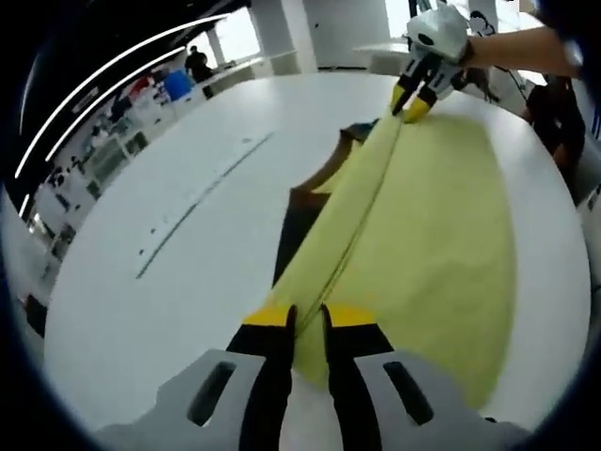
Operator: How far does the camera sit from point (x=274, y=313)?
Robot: about 3.8 inches
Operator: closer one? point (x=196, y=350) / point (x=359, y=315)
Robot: point (x=359, y=315)
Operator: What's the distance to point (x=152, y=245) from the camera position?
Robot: about 10.5 inches
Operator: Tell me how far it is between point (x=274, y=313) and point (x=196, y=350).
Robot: about 6.3 inches
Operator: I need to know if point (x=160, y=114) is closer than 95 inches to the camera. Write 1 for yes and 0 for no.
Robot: 1
